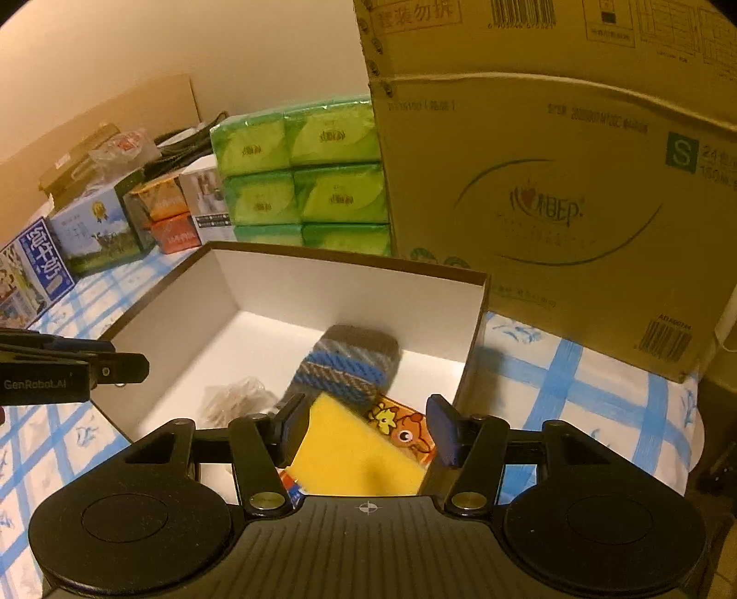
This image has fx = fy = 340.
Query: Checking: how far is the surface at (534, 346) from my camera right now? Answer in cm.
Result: 34.9cm
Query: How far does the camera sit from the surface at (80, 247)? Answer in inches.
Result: 25.9in
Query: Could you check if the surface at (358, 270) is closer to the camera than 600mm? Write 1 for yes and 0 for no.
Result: 1
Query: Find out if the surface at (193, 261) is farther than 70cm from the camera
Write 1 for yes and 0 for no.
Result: 0
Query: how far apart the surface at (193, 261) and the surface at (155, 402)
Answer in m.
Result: 0.183m
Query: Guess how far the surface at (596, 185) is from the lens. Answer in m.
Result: 0.229m
